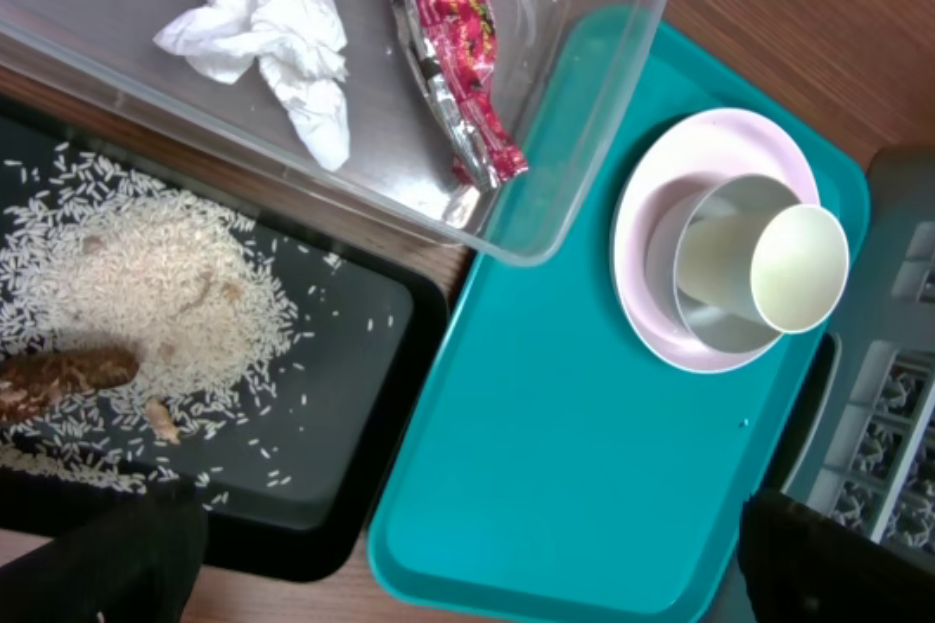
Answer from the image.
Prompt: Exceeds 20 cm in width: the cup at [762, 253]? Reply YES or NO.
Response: NO

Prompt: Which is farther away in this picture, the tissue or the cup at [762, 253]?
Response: The cup lies farther out.

